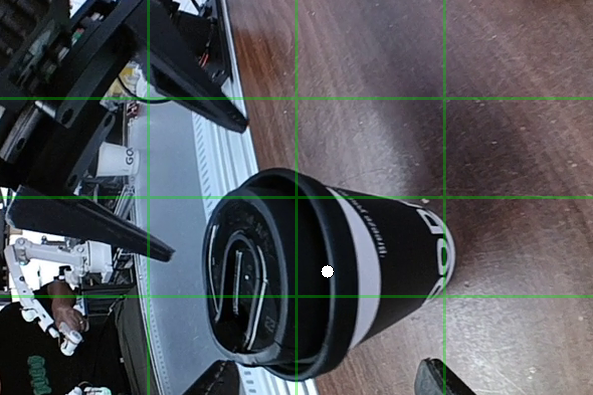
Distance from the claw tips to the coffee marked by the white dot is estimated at 0.034 meters.
